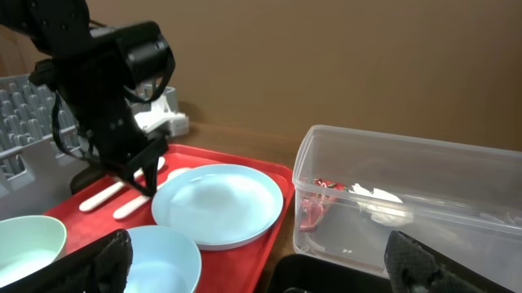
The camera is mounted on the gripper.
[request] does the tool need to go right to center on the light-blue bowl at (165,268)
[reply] Nope.
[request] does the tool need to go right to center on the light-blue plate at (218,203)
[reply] Nope.
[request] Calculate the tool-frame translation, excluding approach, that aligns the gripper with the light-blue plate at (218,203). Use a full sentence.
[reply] To center the light-blue plate at (218,203) on the tool axis, the gripper moves 6.2 cm left and 17.2 cm down.
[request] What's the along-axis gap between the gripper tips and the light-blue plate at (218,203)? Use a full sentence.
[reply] The remaining forward travel before the fingers are even with the light-blue plate at (218,203) is 25.1 cm.
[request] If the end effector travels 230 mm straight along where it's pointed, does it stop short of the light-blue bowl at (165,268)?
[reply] Nope.
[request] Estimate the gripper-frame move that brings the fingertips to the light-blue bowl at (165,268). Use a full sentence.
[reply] Using the gripper's own axes, the move from the fingertips to the light-blue bowl at (165,268) is 10.1 cm left, 16.7 cm down and 13.1 cm forward.
